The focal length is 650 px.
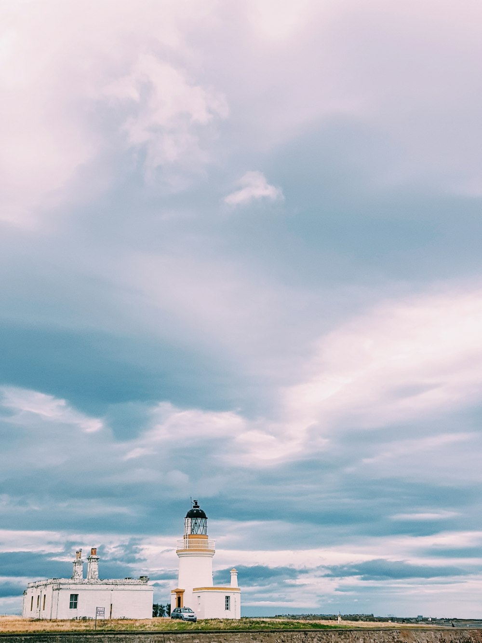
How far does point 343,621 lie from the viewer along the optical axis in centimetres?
5591

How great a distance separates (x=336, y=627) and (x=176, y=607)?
1266 cm

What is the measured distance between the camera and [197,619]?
46375 mm

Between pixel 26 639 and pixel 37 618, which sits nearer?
pixel 26 639

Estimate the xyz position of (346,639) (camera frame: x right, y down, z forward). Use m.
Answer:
(6.55, 19.70, 40.56)

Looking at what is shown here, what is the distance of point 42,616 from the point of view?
45688mm

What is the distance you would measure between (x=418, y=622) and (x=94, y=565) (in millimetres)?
39515

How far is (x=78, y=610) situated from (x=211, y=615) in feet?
31.0

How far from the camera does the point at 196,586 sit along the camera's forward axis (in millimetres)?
50094

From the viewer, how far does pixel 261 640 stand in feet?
119

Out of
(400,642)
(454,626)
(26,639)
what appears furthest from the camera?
(454,626)

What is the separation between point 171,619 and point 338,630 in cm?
1150

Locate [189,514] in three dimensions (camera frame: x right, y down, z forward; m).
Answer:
(-4.26, 15.84, 53.81)

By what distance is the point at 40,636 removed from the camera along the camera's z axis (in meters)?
30.9

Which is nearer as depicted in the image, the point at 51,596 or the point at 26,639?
the point at 26,639

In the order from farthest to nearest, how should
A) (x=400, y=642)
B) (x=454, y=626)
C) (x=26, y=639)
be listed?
(x=454, y=626) > (x=400, y=642) > (x=26, y=639)

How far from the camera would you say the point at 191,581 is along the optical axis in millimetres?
50469

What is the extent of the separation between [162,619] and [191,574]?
534 cm

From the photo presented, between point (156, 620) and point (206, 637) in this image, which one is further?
point (156, 620)

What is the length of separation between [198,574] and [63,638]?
2056 centimetres

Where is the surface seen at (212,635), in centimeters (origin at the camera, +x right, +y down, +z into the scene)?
(-152, 1662, 3469)

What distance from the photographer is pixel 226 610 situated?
156 ft

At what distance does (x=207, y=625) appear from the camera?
137ft
